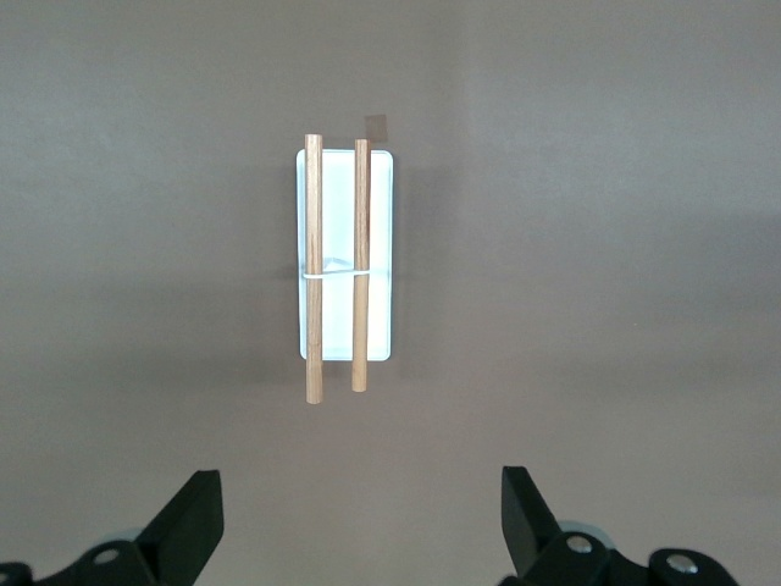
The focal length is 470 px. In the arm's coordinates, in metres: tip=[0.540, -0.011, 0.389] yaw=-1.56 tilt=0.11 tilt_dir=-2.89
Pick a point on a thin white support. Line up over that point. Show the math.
Thin white support: at (336, 275)
Where the gripper would land: (376, 287)
Offset right in the image ≈ -0.036 m
Offset up in the image ≈ 0.029 m
Image right, in the arm's axes = (cos(yaw), sin(yaw)) = (cos(-1.56), sin(-1.56)) = (0.011, -1.000)
Image up, in the arm's axes = (-sin(yaw), cos(yaw)) = (1.000, 0.011)
Move = offset right × image right + offset up × image up = -0.036 × (0.011, -1.000) + 0.029 × (1.000, 0.011) = (0.029, 0.036) m
Target = tip + move = (0.540, -0.011) + (0.029, 0.036) = (0.569, 0.025) m
Length of the move = √(0.029² + 0.036²) = 0.046 m
Lined up already (within 0.02 m)? 0.046 ≥ 0.02, so no
